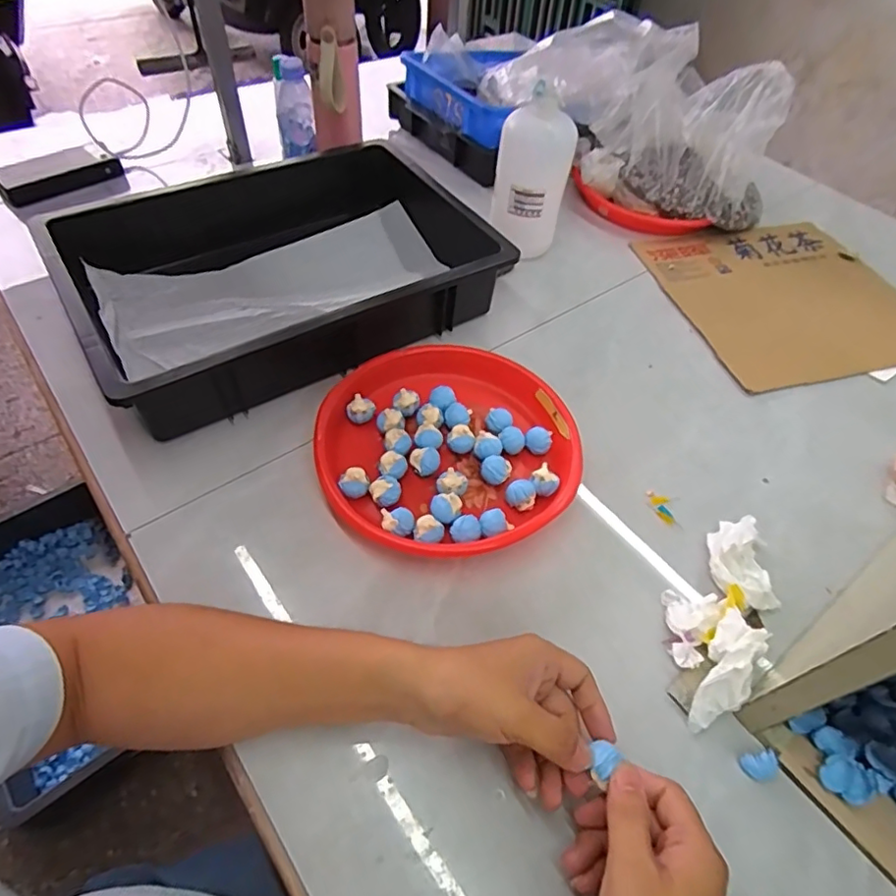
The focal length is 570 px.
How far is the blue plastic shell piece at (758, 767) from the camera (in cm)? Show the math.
Edges: (739, 765), (779, 765)
Actual size ≈ 2.9 cm
Apparent size = 779 - 739 = 40 px
Depth = focal length * actual size / apparent size = 570 * 2.9 / 40 = 41.3 cm
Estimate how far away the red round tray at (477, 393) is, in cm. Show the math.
Edges: (312, 451), (582, 451)
Actual size ≈ 26.9 cm
Apparent size = 582 - 312 = 270 px
Depth = focal length * actual size / apparent size = 570 * 26.9 / 270 = 56.8 cm
